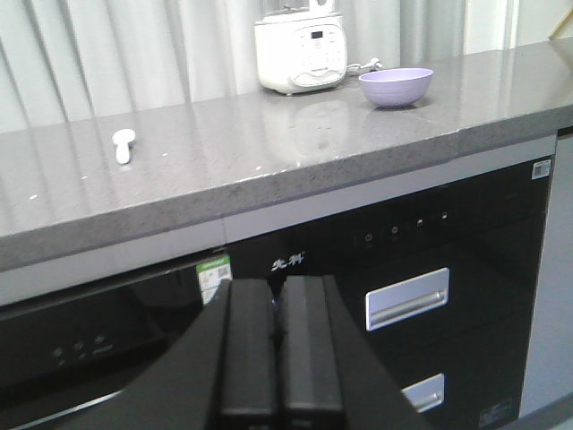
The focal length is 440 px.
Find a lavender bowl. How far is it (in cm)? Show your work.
Position in the image: (392, 87)
Edges: (362, 88), (427, 88)
Span in pixels = 427 - 362 = 65 px
Physical span ≈ 11.7 cm
Distance from the camera = focal length * physical span / span in pixels = 440 * 11.7 / 65 = 79.2 cm
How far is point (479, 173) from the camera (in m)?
0.737
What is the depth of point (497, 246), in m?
0.809
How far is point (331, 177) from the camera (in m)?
0.628
